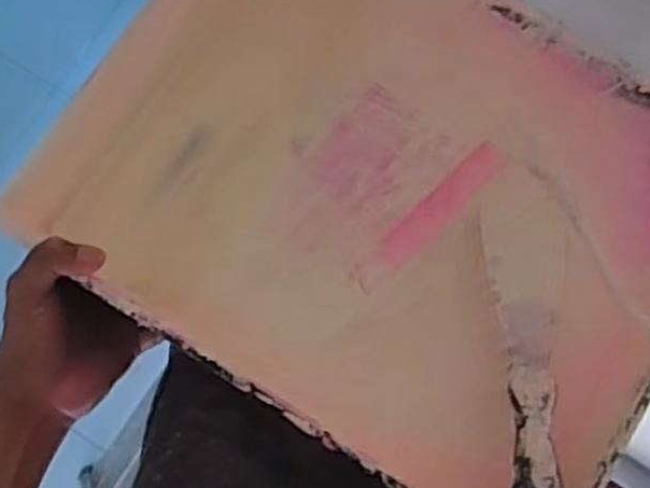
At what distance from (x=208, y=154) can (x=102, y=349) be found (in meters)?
0.149

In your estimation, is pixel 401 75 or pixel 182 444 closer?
pixel 182 444

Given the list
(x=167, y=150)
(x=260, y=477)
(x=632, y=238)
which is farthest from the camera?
(x=167, y=150)

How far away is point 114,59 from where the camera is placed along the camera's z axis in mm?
451

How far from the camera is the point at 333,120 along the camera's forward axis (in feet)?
1.620

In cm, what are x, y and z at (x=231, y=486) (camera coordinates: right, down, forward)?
(-5.1, 13.0, 41.6)

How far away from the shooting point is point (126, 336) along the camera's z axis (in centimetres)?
45.7

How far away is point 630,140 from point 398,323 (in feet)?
0.587

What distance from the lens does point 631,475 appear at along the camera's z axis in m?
1.607

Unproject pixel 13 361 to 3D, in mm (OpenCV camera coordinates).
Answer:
(-169, 63, 410)

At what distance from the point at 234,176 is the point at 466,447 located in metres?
0.218

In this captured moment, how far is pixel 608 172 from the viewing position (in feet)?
1.571

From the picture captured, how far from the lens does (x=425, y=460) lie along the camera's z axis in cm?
43.2

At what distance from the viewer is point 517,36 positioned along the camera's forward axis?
494 millimetres

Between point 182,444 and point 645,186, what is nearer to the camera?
point 182,444

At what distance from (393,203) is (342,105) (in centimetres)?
7.2

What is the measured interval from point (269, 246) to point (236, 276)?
28 mm

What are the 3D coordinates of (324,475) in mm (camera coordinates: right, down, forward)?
(-1, 127, 429)

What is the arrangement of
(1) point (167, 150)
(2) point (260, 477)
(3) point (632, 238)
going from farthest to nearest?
1. (1) point (167, 150)
2. (3) point (632, 238)
3. (2) point (260, 477)

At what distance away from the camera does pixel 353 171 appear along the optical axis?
487mm

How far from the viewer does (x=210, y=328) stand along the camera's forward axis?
0.461 m

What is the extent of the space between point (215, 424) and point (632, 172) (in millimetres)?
287
